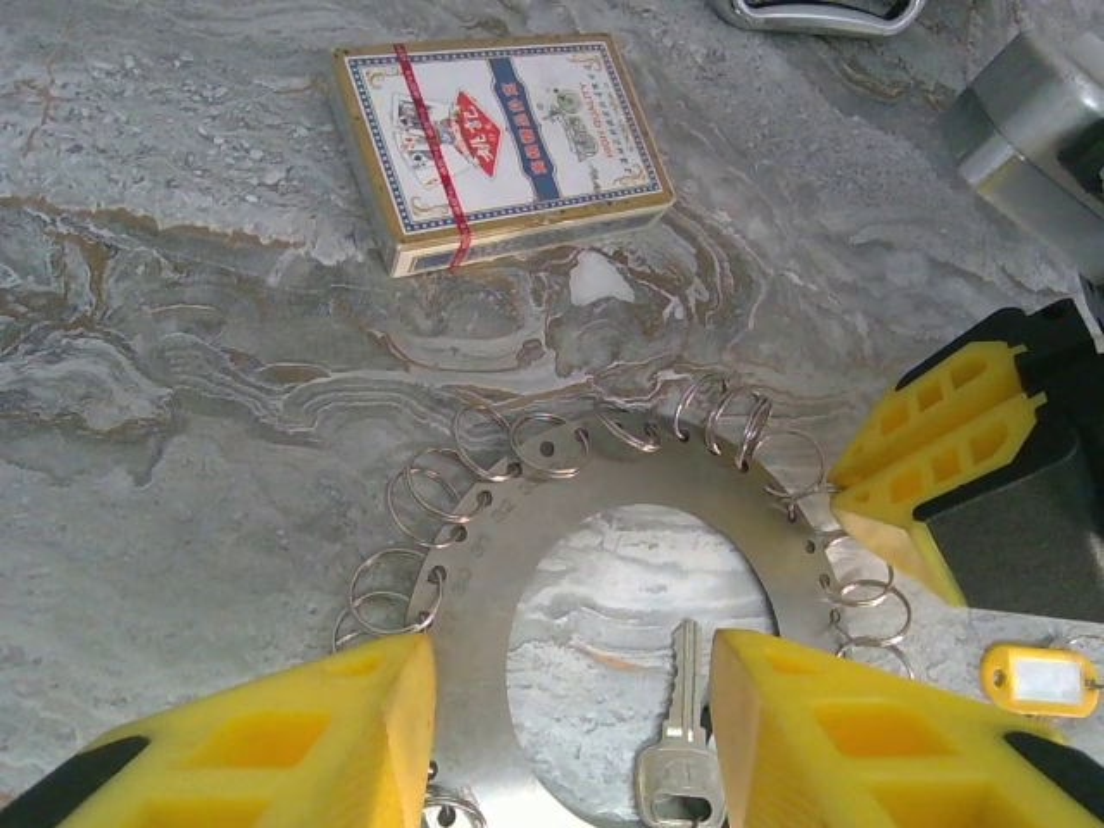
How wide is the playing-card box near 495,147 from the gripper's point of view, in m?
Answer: 0.061 m
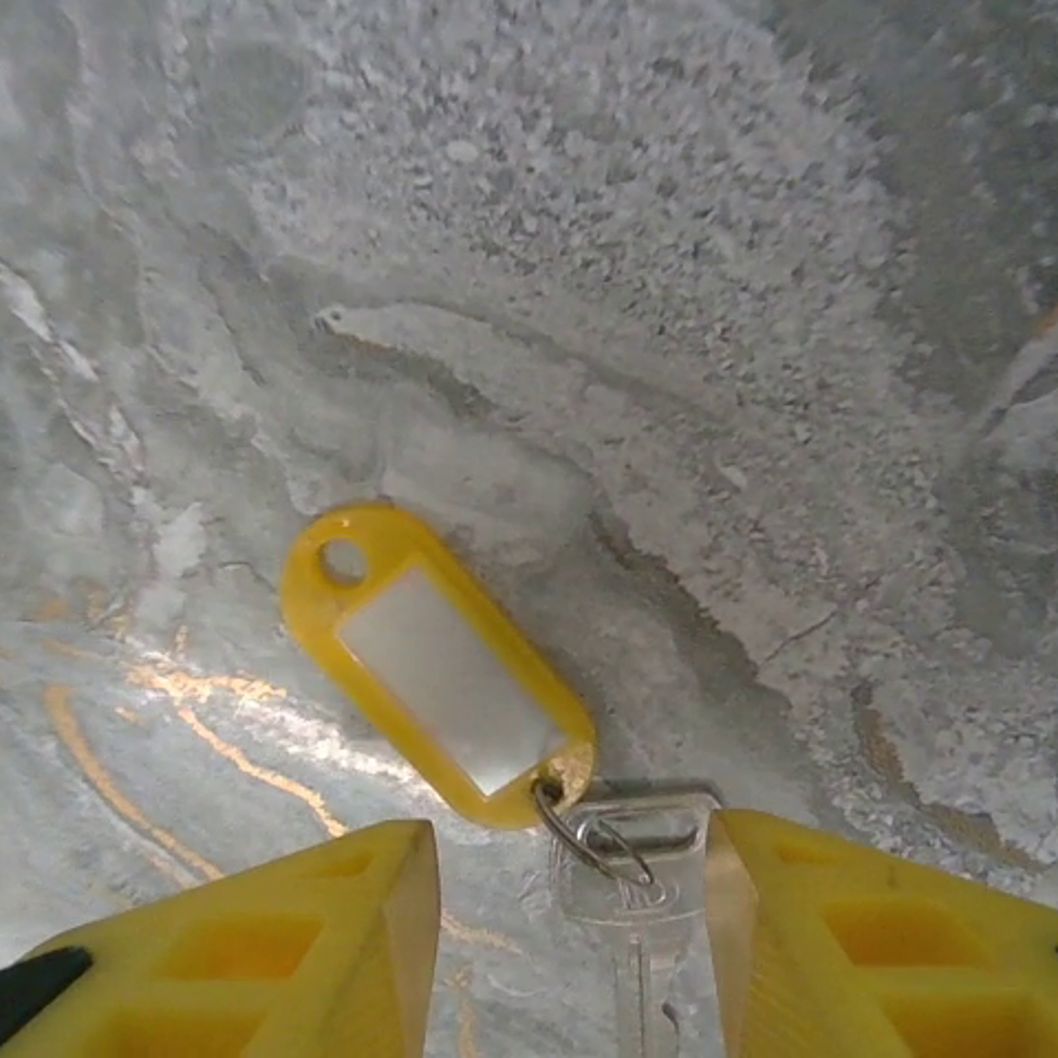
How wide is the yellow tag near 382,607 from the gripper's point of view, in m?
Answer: 0.022 m
